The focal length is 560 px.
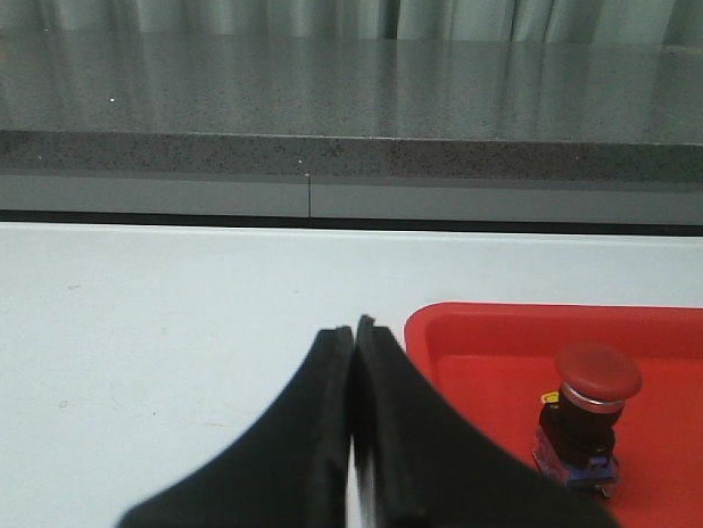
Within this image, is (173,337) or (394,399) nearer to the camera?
(394,399)

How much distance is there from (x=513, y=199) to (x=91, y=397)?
1.342ft

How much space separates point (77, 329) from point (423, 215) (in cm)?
33.0

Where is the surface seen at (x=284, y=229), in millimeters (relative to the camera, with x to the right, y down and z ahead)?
(-67, -35, 560)

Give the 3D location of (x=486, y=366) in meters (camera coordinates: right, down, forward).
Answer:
(0.091, 0.070, 0.383)

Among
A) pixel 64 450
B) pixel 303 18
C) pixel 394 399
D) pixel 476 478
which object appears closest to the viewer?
pixel 476 478

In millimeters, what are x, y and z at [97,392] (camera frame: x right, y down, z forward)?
(-162, 81, 363)

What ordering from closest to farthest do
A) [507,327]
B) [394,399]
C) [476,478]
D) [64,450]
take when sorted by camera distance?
1. [476,478]
2. [394,399]
3. [64,450]
4. [507,327]

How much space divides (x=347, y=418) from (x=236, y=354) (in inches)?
12.33

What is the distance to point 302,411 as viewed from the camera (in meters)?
0.084

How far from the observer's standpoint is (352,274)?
491mm

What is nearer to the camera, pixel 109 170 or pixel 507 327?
pixel 507 327

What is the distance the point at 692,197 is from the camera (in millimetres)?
543

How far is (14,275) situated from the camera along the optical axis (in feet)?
1.578

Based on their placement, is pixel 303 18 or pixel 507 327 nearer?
pixel 507 327

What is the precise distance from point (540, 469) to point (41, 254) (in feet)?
1.485

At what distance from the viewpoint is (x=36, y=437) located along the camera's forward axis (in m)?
0.330

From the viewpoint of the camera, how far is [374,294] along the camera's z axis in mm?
465

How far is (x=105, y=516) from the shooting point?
28.8 cm

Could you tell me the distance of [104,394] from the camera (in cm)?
36.1

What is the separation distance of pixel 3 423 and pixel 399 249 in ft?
1.095

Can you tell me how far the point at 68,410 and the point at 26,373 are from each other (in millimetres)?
53

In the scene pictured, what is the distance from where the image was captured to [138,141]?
0.522 metres
